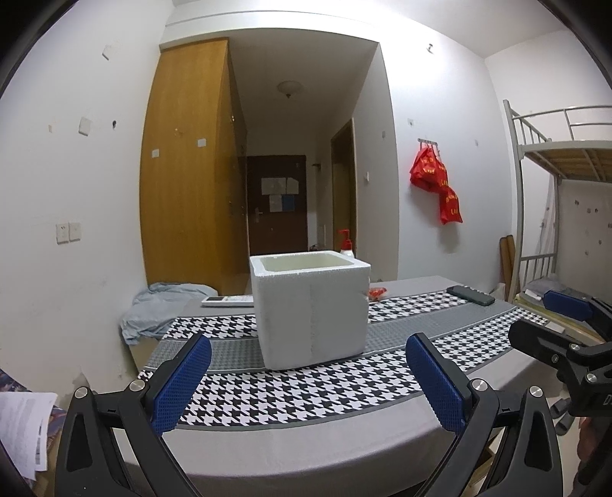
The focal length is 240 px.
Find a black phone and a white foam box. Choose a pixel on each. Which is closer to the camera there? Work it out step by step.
Black phone: at (458, 290), depth ≈ 64.1 cm
White foam box: at (311, 297), depth ≈ 33.7 cm
Depths: 33.7 < 64.1
Answer: white foam box
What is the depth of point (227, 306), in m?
0.623
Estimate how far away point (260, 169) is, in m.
3.786
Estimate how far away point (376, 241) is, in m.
1.950
